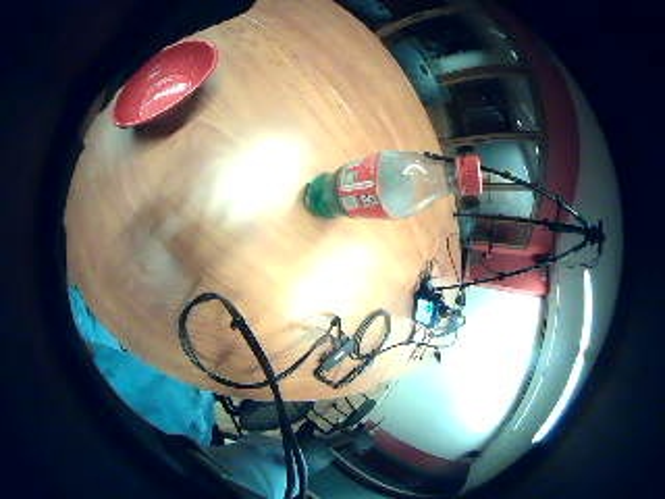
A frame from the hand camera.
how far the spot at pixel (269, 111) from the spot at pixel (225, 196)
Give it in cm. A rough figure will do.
15 cm
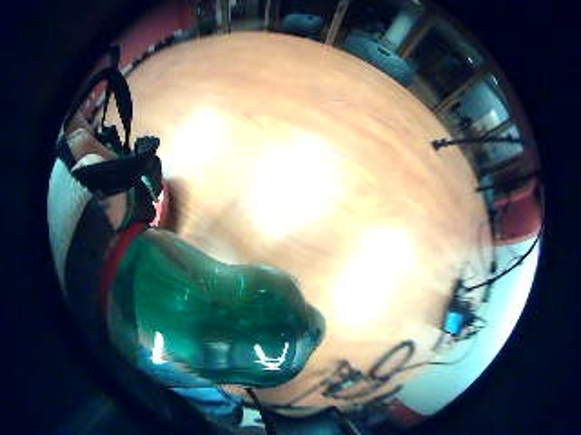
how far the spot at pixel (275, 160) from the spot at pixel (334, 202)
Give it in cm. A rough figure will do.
11 cm
